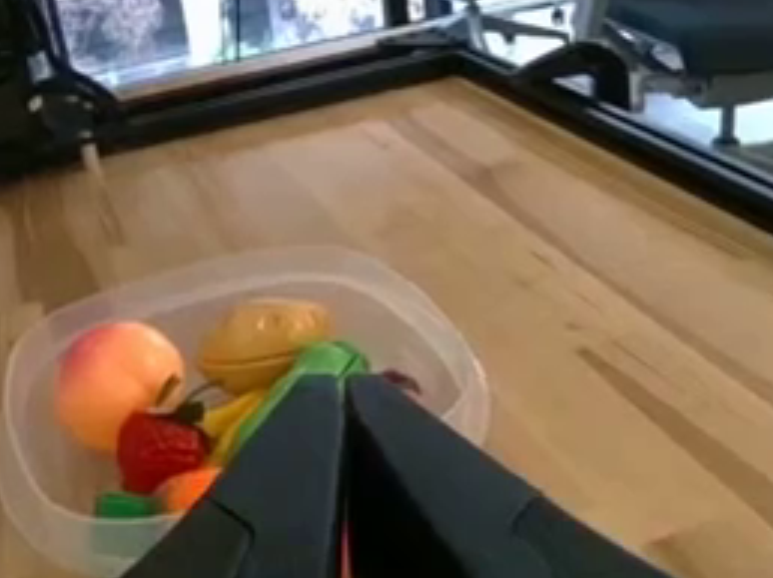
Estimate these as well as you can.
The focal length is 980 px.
Q: Suppose the image is cut down the middle and the two halves trade places. Would the peach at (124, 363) then sit in the left-hand half?
A: no
Q: Does hugging the left side of the frame give more or less clearance from the peach than hugging the right side?
A: less
